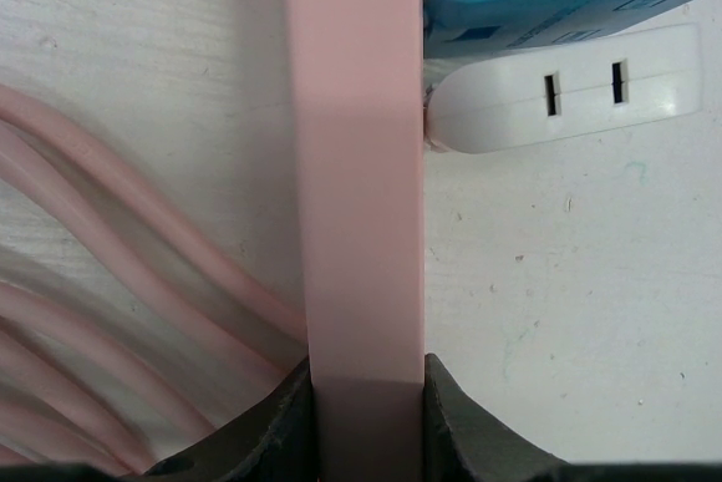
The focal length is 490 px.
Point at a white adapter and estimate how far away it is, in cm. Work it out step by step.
Position in the image: (568, 96)
Endpoints: (426, 118), (700, 66)
Size in pixels = √((700 − 426)² + (118 − 66)²) = 279 px
Actual size ≈ 5.2 cm
Distance = focal length × actual size ÷ size in pixels = 490 × 5.2 ÷ 279 = 9.1 cm
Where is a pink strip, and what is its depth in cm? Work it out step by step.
Position in the image: (356, 166)
Endpoints: (303, 259), (422, 256)
Size in pixels = √((422 − 303)² + (259 − 256)²) = 119 px
Actual size ≈ 2.5 cm
Distance = focal length × actual size ÷ size in pixels = 490 × 2.5 ÷ 119 = 10.3 cm
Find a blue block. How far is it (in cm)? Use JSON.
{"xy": [555, 9], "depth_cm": 9.6}
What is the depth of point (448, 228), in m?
0.169
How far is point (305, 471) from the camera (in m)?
0.110
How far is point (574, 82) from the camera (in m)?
0.087
